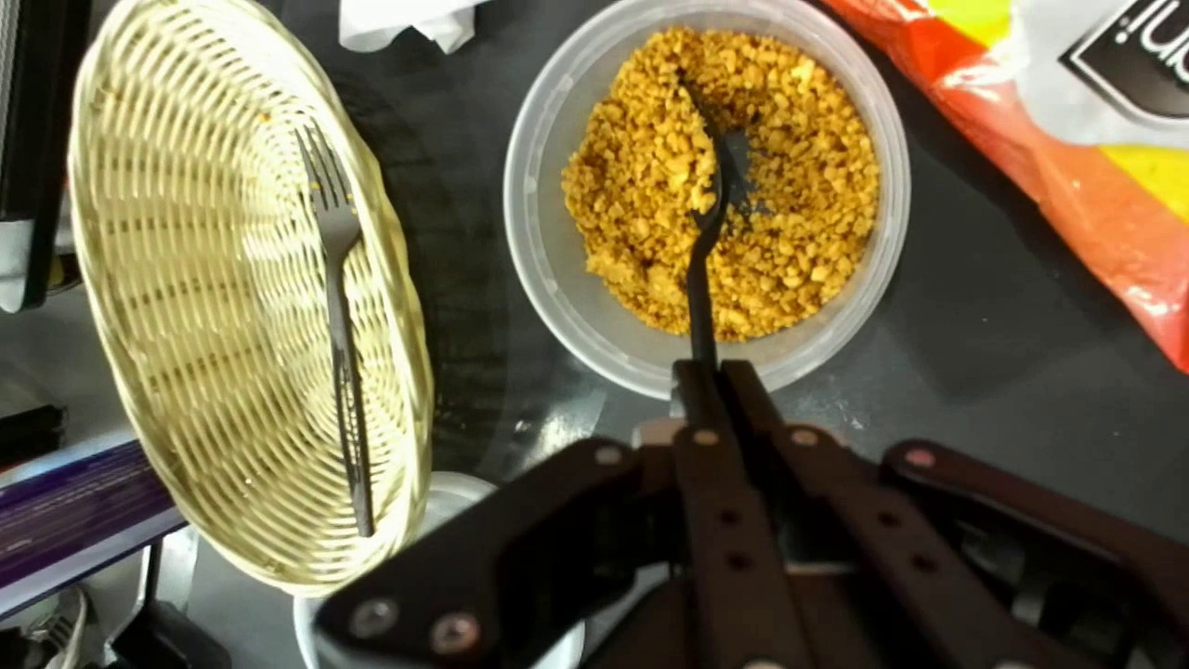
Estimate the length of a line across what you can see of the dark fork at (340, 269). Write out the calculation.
True size ≈ 14.3 cm
Endpoints: (321, 133), (370, 474)
Apparent size = √((370 - 321)² + (474 - 133)²) = 345 px
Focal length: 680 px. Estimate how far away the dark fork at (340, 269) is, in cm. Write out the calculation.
Distance = focal length · true size / apparent size = 680 · 14.3 / 345 = 28.2 cm
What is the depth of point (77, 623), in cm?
186.7
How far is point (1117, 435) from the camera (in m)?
0.203
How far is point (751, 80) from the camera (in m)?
0.202
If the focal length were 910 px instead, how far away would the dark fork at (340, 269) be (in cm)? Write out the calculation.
Distance = focal length · true size / apparent size = 910 · 14.3 / 345 = 37.7 cm
